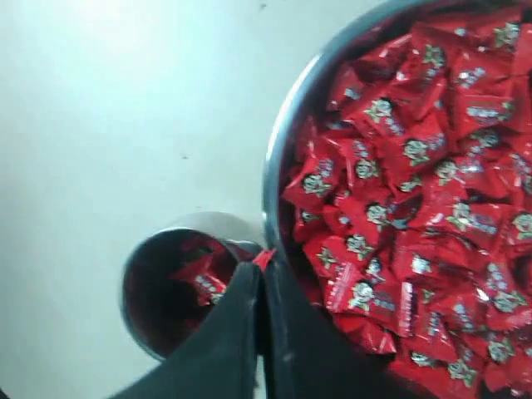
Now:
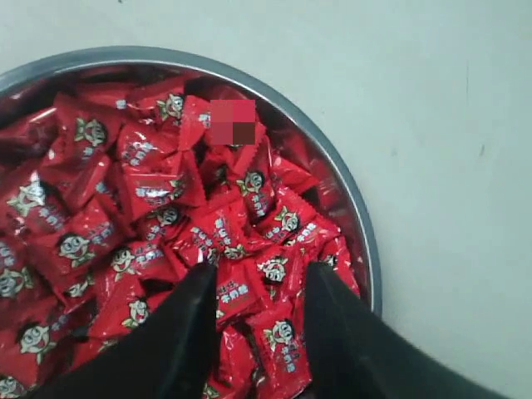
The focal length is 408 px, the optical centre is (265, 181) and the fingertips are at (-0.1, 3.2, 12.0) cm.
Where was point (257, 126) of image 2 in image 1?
out of view
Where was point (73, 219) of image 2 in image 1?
[413, 128]
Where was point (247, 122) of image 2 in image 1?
out of view
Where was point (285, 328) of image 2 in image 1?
out of view
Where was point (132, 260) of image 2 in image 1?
[457, 171]
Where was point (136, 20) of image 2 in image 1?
out of view
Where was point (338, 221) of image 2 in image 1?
out of view
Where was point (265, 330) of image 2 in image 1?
out of view
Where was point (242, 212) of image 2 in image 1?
out of view
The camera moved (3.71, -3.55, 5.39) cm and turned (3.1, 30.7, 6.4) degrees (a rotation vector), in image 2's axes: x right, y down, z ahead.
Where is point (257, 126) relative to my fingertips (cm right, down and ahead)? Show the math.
In image 1: out of view, so can't triangulate
Depth by eye ≈ 21.3 cm
Right of the camera = (x - centre x) · depth / focal length = (257 - 265) · 21.3 / 408 = -0.4 cm
Down from the camera = (y - centre y) · depth / focal length = (126 - 181) · 21.3 / 408 = -2.9 cm
From the fingertips = (right, down, depth) - fingertips = (-0.4, -2.9, 21.3) - (-0.1, 3.2, 12.0) = (-0.3, -6.1, 9.3) cm
Between the fingers? no
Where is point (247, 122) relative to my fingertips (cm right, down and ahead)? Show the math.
In image 1: out of view, so can't triangulate
Depth by eye ≈ 21.0 cm
Right of the camera = (x - centre x) · depth / focal length = (247 - 265) · 21.0 / 408 = -0.9 cm
Down from the camera = (y - centre y) · depth / focal length = (122 - 181) · 21.0 / 408 = -3.0 cm
From the fingertips = (right, down, depth) - fingertips = (-0.9, -3.0, 21.0) - (-0.1, 3.2, 12.0) = (-0.8, -6.2, 9.0) cm
Between the fingers? no
